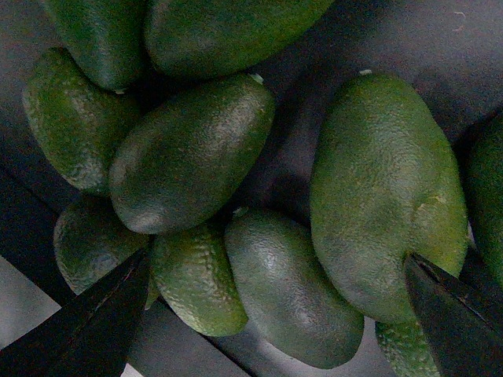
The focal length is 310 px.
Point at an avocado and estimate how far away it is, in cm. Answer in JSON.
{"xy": [388, 200], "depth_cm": 9.6}
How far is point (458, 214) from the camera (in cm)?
10.1
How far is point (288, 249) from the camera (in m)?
0.130
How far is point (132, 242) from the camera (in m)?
0.171
